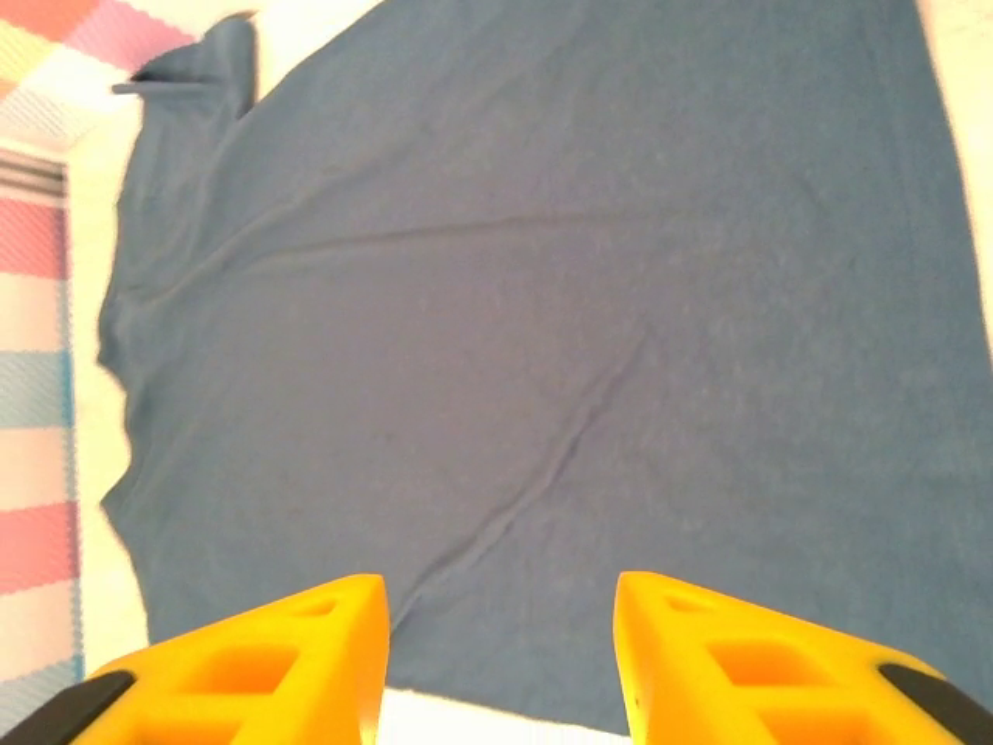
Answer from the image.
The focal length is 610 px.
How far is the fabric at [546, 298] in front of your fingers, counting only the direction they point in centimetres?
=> 24.2
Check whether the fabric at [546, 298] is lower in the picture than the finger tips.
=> no
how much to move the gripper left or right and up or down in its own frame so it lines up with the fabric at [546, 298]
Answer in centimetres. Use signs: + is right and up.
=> (2.8, -3.5)
